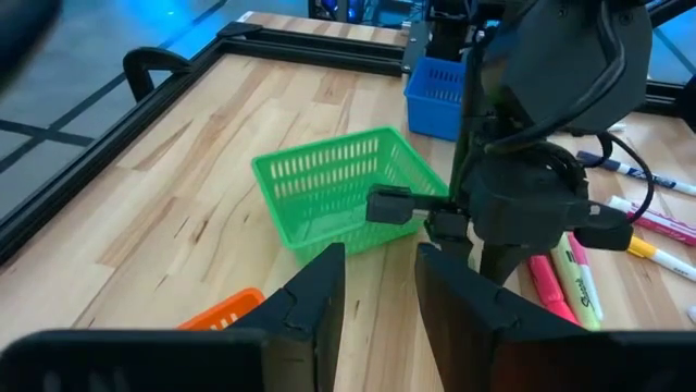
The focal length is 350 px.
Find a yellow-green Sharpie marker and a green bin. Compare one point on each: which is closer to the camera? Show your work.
Yellow-green Sharpie marker: at (569, 272), depth ~ 30.4 cm
Green bin: at (318, 175), depth ~ 33.4 cm
Comparison: 30.4 < 33.4
Closer to the camera: yellow-green Sharpie marker
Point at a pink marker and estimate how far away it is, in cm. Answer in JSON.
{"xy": [545, 279], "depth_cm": 30.0}
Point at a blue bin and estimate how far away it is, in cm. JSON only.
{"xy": [436, 118], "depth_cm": 42.9}
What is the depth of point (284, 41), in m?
0.60
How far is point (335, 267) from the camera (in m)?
0.09
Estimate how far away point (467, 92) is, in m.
0.24
